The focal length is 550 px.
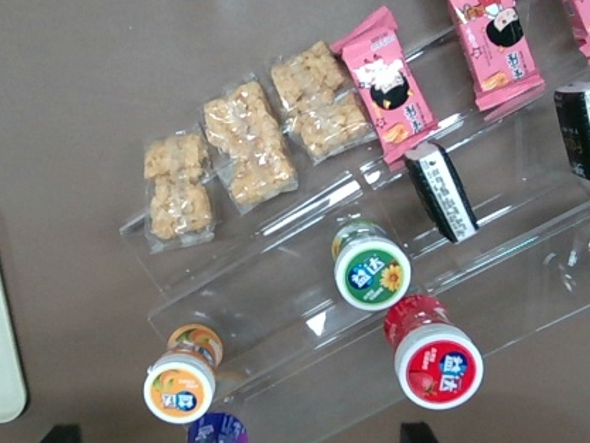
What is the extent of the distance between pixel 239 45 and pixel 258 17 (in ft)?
0.10

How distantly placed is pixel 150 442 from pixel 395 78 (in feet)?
1.57

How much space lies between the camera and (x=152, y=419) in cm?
61.2

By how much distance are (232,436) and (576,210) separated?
405mm

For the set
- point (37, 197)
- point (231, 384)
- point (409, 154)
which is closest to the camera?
point (409, 154)

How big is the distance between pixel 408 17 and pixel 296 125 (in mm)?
150

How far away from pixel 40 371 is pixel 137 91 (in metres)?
0.33

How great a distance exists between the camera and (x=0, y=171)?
0.56 m

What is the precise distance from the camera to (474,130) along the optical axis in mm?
544

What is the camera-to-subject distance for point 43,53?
0.54 metres

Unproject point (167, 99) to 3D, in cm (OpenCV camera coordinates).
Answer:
(-12.7, -12.1, 54.5)

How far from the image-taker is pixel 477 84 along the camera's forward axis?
1.598 feet

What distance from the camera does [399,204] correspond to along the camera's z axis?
557 millimetres

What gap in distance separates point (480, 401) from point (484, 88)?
1.113ft

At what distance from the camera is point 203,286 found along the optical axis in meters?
0.57

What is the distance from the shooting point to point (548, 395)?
59.7cm

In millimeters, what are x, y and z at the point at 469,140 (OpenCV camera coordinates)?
(171, -79, 545)

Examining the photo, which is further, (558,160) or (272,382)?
(272,382)

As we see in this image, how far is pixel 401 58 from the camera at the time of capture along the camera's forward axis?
0.47 m

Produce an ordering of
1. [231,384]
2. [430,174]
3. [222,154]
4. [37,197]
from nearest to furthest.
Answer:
[430,174], [231,384], [222,154], [37,197]

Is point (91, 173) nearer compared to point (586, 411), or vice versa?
point (91, 173)

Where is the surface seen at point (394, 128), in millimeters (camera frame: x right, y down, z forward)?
(87, -82, 487)

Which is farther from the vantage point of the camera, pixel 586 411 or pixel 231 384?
pixel 586 411
